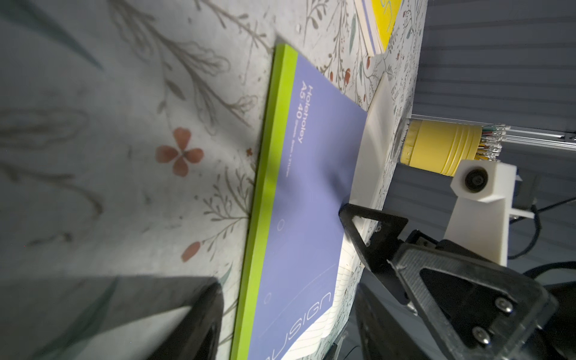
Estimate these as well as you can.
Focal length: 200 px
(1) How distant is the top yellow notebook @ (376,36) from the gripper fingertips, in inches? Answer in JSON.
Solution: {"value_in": 7.4}
